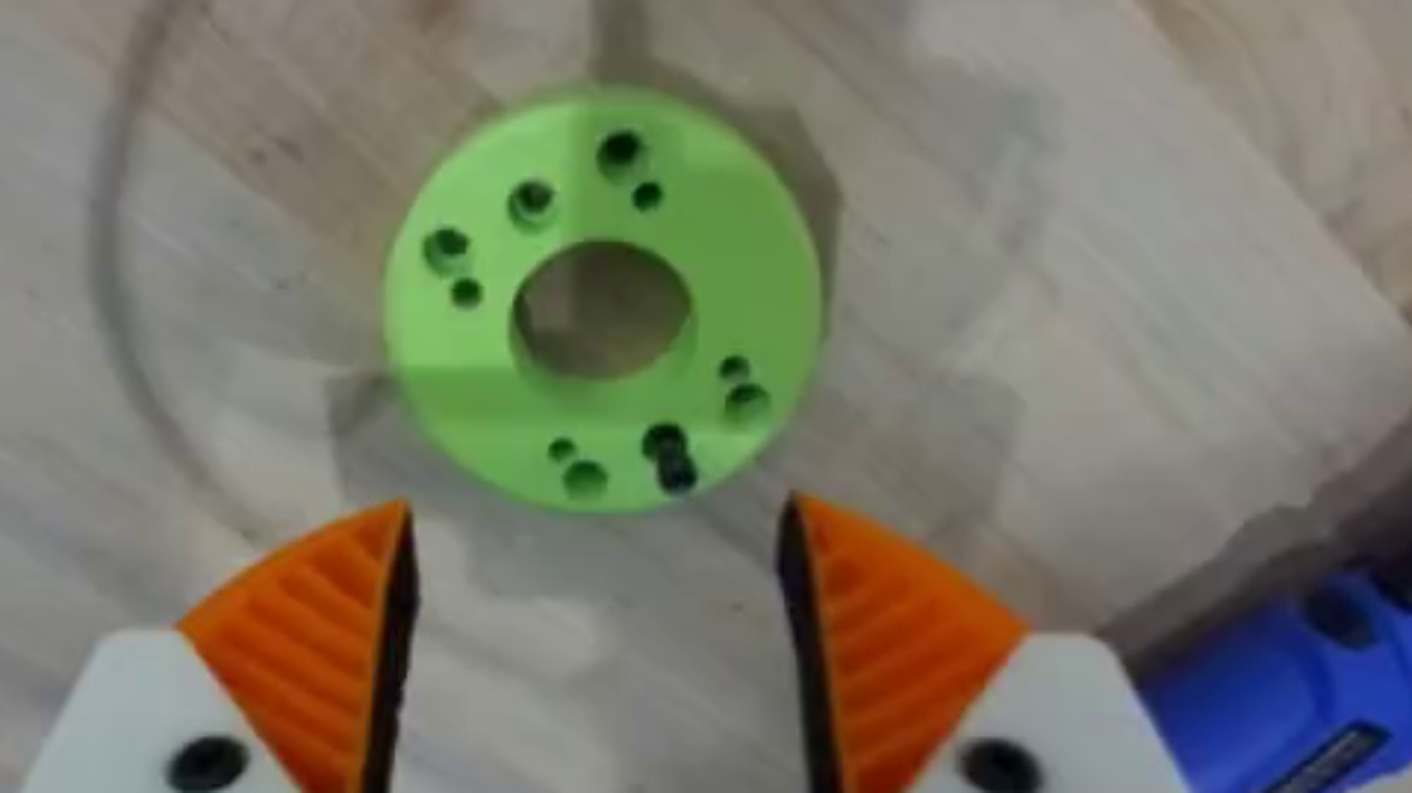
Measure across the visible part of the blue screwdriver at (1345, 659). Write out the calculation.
True span ~ 4.3 cm
Edge pixels: (1310, 596), (1404, 766)
Span in pixels = sqrt((1404 - 1310)**2 + (766 - 596)**2) = 194 px
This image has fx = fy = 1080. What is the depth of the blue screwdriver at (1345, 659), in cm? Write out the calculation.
Depth = focal length * true span / span in pixels = 1080 * 4.3 / 194 = 23.9 cm
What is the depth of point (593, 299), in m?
0.233
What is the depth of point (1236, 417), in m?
0.249
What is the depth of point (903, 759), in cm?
16.3
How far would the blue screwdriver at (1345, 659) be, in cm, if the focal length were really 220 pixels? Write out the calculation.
Depth = focal length * true span / span in pixels = 220 * 4.3 / 194 = 4.9 cm
